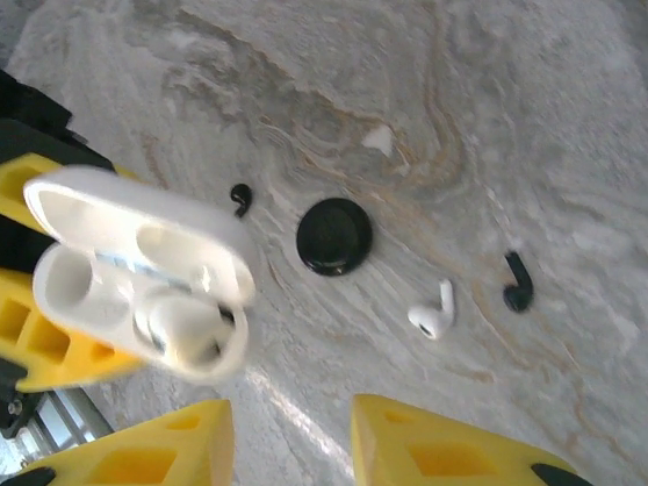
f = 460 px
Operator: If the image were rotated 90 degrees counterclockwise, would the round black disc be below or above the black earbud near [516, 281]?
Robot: Below
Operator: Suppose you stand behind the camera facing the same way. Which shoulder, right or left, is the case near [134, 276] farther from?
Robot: Right
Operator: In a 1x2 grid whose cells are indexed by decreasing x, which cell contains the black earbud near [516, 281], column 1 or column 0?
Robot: Column 0
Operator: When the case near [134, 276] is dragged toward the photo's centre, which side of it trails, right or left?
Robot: Left
